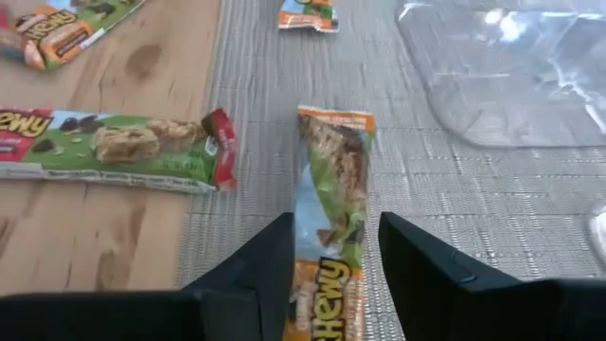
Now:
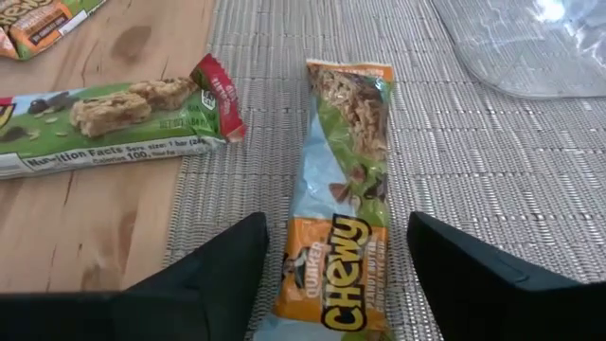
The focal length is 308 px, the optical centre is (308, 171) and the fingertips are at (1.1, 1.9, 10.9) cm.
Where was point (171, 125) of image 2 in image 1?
[172, 166]
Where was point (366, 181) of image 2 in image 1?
[348, 227]
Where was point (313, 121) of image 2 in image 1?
[304, 170]
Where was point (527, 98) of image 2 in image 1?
[487, 146]
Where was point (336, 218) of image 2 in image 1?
[322, 260]
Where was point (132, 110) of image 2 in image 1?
[143, 144]
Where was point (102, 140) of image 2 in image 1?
[112, 167]
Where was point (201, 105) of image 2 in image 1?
[203, 151]
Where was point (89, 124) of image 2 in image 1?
[105, 150]
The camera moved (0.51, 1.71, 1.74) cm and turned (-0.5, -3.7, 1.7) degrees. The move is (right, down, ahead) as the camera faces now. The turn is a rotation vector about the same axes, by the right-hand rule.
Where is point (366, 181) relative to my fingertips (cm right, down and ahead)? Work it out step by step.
Match in image 1: (348, 227)
Lens distortion: small
Without the rotation = (348, 227) rotated by (0.5, 3.7, -1.7) degrees = (370, 223)
Disparity in y = 223 − 181 = 42 px
Pixels from centre = 223 − 171 = 52 px
Depth = (focal length × move down − pixels from centre × move ahead) / disparity = (308 × 1.71 − 52 × 1.74) / 42 = (526.68 − 90.48) / 42 = 436.2 / 42 = 10.4 cm
Right of the camera = (x − centre x) × depth / focal length = (366 − 308) × 10.4 / 308 = 2.0 cm
Down from the camera = (y − centre y) × depth / focal length = (181 − 171) × 10.4 / 308 = 0.3 cm
Offset = (right, down, depth) − fingertips = (2.0, 0.3, 10.4) − (1.1, 1.9, 10.9) = (0.9, -1.6, -0.5) cm
Is that point where the fingertips would close? maybe
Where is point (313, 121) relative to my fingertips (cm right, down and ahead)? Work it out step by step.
Match in image 1: (304, 170)
Lens distortion: small
Without the rotation = (304, 170) rotated by (0.5, 3.7, -1.7) degrees = (324, 167)
Disparity in y = 167 − 121 = 46 px
Pixels from centre = 167 − 171 = -4 px
Depth = (focal length × move down − pixels from centre × move ahead) / disparity = (308 × 1.71 − (-4) × 1.74) / 46 = (526.68 − (-6.96)) / 46 = 533.64 / 46 = 11.6 cm
Right of the camera = (x − centre x) × depth / focal length = (313 − 308) × 11.6 / 308 = 0.2 cm
Down from the camera = (y − centre y) × depth / focal length = (121 − 171) × 11.6 / 308 = -1.9 cm
Offset = (right, down, depth) − fingertips = (0.2, -1.9, 11.6) − (1.1, 1.9, 10.9) = (-0.9, -3.8, 0.7) cm
Is that point where the fingertips would close? no
